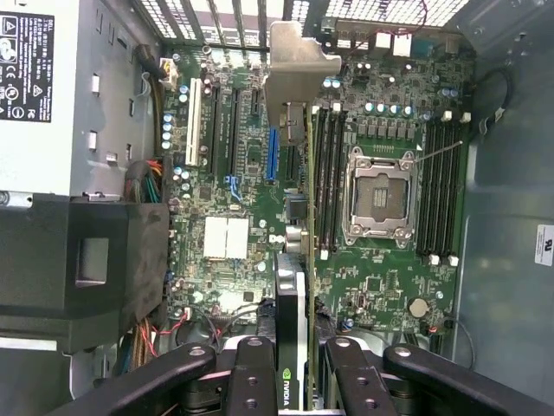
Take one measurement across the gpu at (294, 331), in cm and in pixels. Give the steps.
Actual size ~ 1.2 cm
Opposite edges: (275, 331), (306, 331)
Apparent size = 306 - 275 = 31 px
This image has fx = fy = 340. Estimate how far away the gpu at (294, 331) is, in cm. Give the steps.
Depth = focal length * actual size / apparent size = 340 * 1.2 / 31 = 13.2 cm
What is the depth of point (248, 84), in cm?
35.1
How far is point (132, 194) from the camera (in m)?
0.283
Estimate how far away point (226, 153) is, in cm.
35.2
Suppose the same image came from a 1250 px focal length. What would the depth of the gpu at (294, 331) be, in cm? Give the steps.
Depth = focal length * actual size / apparent size = 1250 * 1.2 / 31 = 48.4 cm
